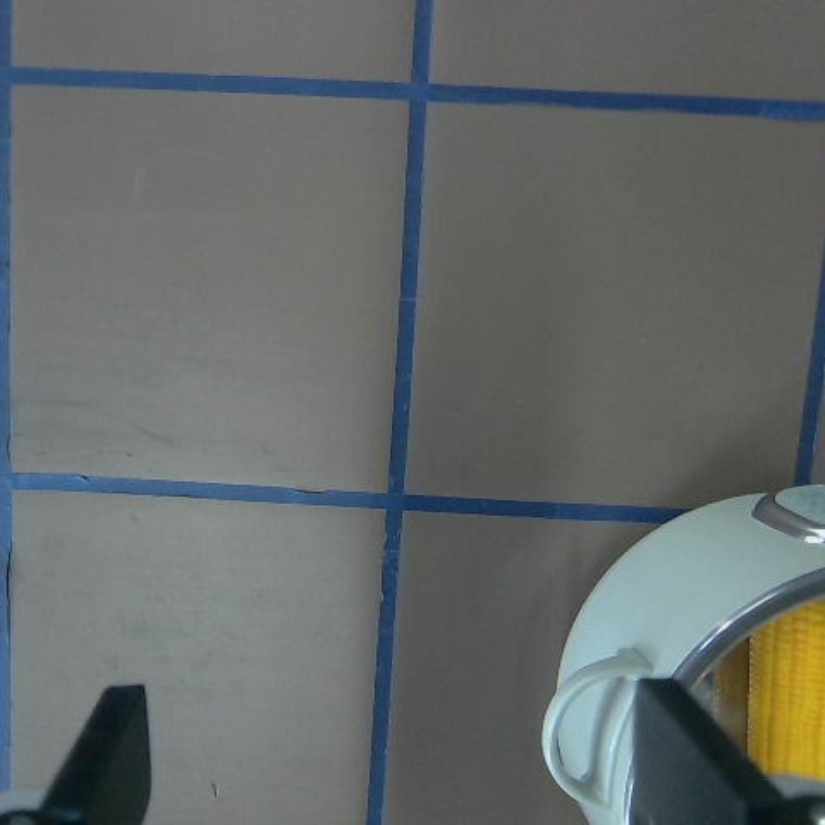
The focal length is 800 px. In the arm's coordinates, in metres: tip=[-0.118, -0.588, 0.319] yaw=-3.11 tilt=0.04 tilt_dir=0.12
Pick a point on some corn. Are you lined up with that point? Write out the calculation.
Corn: at (805, 653)
Going straight down, the gripper lands at: (365, 453)
Gap right in the picture ≈ 0.212 m
Gap up in the picture ≈ -0.086 m
Picture right, in the arm's axes = (cos(yaw), sin(yaw)) = (cos(-3.11), sin(-3.11)) = (-1.000, -0.032)
Picture up, in the arm's axes = (-sin(yaw), cos(yaw)) = (0.032, -1.000)
Move = gap right × picture right + gap up × picture up = 0.212 × (-1.000, -0.032) + (-0.086) × (0.032, -1.000) = (-0.215, 0.079) m
Target = tip + move = (-0.118, -0.588) + (-0.215, 0.079) = (-0.333, -0.509) m
Length of the move = √((-0.215)² + 0.079²) = 0.229 m
Lined up (within 0.02 m)? 0.229 ≥ 0.02, so no
